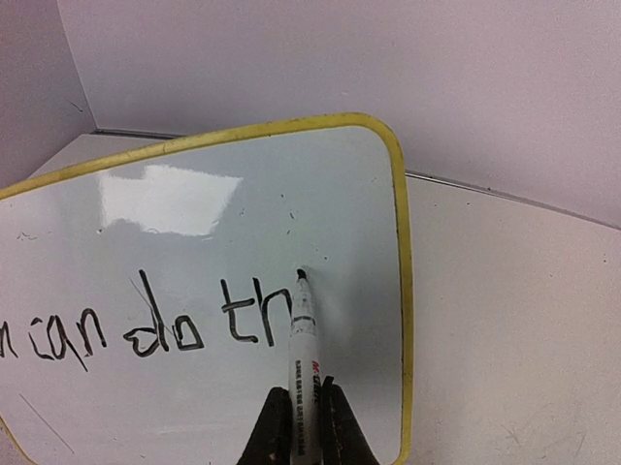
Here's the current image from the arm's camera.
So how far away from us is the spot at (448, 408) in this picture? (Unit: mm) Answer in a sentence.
The spot at (448, 408) sits 220 mm from the camera.
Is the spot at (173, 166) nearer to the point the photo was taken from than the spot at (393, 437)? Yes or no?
Yes.
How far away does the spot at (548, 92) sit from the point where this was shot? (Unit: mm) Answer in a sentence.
The spot at (548, 92) has a depth from the camera of 309 mm.
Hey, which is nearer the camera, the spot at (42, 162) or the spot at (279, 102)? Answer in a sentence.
Between the spot at (42, 162) and the spot at (279, 102), the one closer to the camera is the spot at (279, 102).
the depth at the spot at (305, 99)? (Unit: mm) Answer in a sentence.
Along the camera's viewing axis, the spot at (305, 99) is 467 mm out.
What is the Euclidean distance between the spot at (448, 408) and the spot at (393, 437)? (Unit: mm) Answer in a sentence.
Between the spot at (448, 408) and the spot at (393, 437), the distance is 94 mm.
